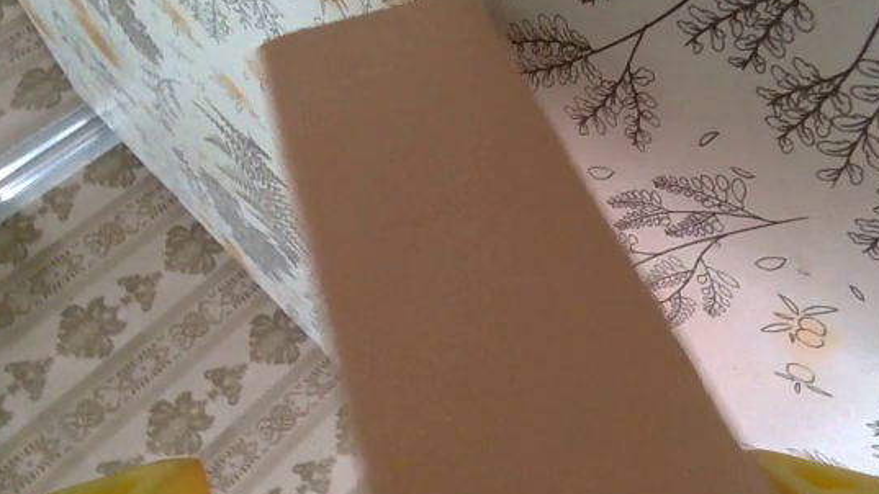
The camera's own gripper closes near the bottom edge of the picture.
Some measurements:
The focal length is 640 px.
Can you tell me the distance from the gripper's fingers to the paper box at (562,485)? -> Approximately 3.2 cm
